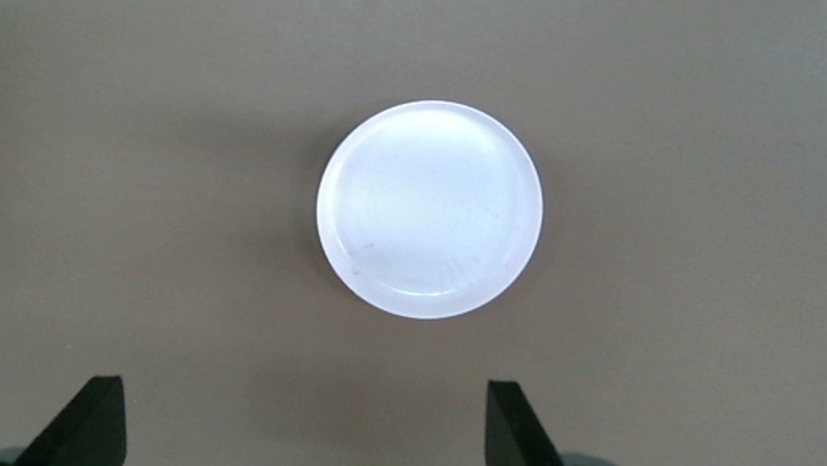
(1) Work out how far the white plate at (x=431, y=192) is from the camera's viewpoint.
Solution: Approx. 51.5 cm.
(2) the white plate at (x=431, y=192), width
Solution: Approx. 18.3 cm.
